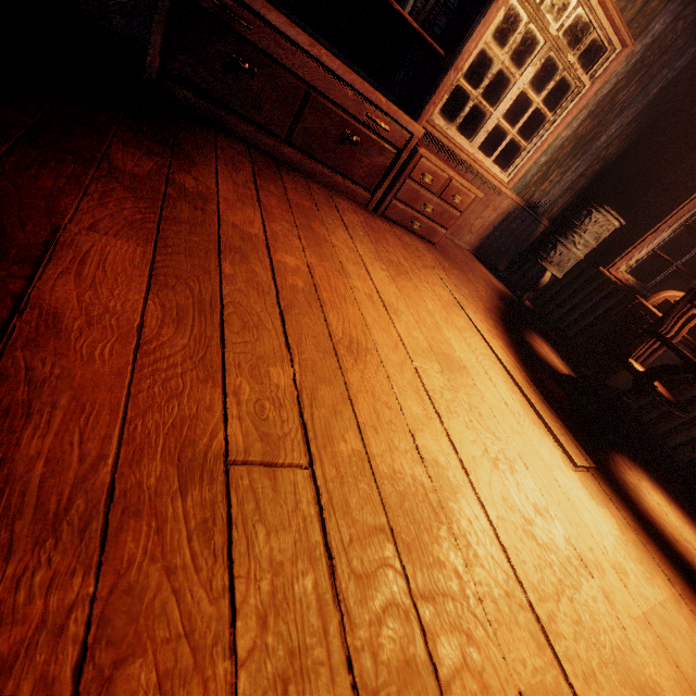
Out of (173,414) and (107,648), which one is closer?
(107,648)

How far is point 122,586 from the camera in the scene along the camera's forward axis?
0.62 meters

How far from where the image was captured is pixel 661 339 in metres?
2.49

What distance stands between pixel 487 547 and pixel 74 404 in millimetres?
1290

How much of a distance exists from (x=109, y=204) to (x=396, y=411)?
1.36m

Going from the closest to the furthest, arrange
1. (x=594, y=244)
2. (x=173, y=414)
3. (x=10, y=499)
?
(x=10, y=499), (x=173, y=414), (x=594, y=244)

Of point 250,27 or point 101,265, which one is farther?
point 250,27

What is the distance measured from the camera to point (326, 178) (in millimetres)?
3088

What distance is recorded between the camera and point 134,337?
0.96 m

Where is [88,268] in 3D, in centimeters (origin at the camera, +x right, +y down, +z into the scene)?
(-77, -24, 103)

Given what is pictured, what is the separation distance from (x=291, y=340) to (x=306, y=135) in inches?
86.6

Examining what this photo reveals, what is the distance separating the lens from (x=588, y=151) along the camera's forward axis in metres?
4.27

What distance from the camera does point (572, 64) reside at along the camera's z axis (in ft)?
11.3

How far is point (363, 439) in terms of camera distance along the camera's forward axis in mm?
1212

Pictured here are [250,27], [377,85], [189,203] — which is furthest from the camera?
[377,85]

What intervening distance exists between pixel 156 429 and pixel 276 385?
1.30 feet

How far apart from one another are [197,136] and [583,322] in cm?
453

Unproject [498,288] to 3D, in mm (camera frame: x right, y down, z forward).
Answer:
(1853, -729, 4281)

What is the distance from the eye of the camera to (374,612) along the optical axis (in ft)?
2.74

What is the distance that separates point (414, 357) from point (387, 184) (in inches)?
83.1

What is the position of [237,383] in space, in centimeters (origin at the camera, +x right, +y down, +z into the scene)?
(-34, 11, 107)

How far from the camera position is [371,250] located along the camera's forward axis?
2.61 meters

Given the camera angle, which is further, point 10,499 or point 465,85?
point 465,85
